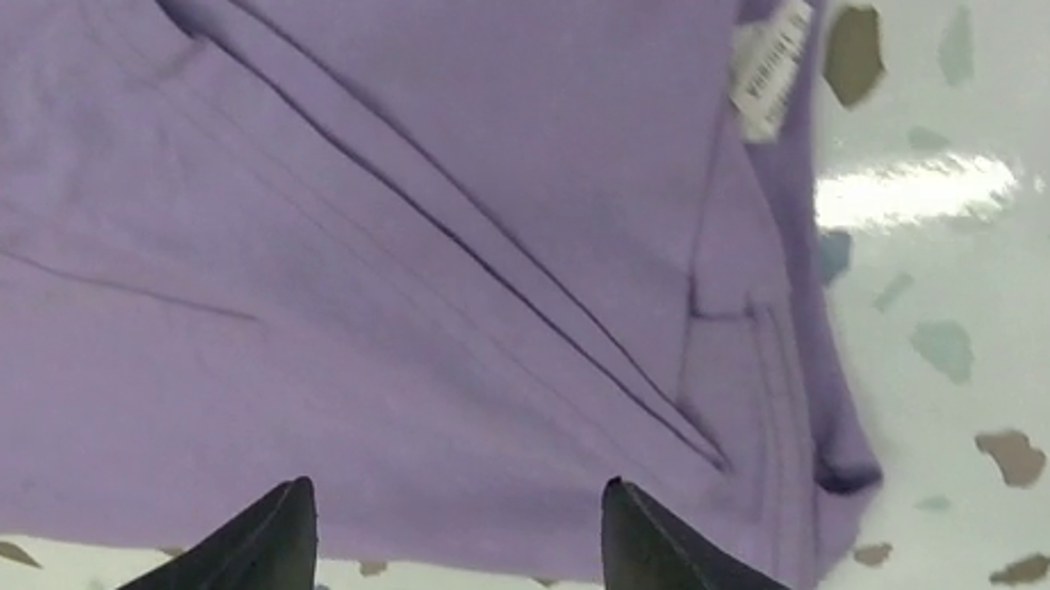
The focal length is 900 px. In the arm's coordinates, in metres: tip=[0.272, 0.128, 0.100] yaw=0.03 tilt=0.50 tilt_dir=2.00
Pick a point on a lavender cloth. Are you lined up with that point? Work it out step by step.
Lavender cloth: pixel (169, 174)
Going straight down, the gripper lands at: (534, 320)
Gap right in the image ≈ -0.096 m
Gap up in the image ≈ 0.035 m
Image right, in the arm's axes = (cos(yaw), sin(yaw)) = (cos(0.03), sin(0.03)) = (1.000, 0.030)
Image up, in the arm's axes = (-sin(yaw), cos(yaw)) = (-0.030, 1.000)
Move = gap right × image right + gap up × image up = -0.096 × (1.000, 0.030) + 0.035 × (-0.030, 1.000) = (-0.097, 0.032) m
New position = tip + move = (0.272, 0.128) + (-0.097, 0.032) = (0.175, 0.160) m
Distance to move = √((-0.097)² + 0.032²) = 0.102 m
Lined up (within 0.02 m)? 0.102 ≥ 0.02, so no
